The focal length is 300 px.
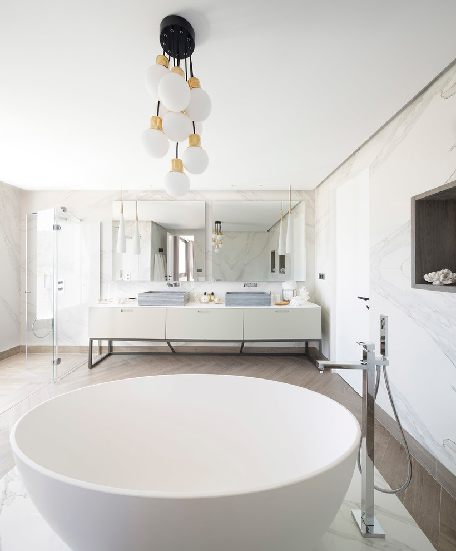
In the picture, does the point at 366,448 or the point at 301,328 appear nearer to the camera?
the point at 366,448

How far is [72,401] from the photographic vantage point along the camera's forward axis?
3.96ft

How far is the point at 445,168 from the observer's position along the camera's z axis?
5.38ft

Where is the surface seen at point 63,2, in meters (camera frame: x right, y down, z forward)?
(-0.67, -1.12, 1.24)

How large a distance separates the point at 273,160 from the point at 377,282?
1.54m

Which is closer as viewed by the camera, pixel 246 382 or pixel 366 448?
pixel 366 448

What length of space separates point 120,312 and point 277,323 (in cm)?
186

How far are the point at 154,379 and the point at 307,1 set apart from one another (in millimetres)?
1764

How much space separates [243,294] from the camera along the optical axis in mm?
3939

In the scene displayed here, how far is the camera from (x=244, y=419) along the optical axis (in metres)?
1.40

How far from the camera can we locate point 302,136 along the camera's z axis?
2.45 meters

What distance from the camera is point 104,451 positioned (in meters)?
1.26

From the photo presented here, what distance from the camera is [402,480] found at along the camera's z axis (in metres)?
1.66

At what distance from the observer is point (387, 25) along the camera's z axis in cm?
136

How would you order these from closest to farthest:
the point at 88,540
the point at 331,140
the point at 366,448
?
the point at 88,540 → the point at 366,448 → the point at 331,140

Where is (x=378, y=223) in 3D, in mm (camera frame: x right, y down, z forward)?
(1166, -401, 2332)

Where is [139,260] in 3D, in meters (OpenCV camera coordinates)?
(-1.20, -0.21, 4.10)

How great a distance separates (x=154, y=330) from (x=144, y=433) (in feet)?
7.36

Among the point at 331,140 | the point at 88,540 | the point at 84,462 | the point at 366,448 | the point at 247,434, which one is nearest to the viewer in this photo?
the point at 88,540

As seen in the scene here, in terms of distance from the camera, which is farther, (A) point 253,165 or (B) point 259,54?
(A) point 253,165

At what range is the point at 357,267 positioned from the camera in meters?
2.88

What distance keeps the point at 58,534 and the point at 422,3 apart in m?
2.15

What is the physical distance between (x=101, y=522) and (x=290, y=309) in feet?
10.2
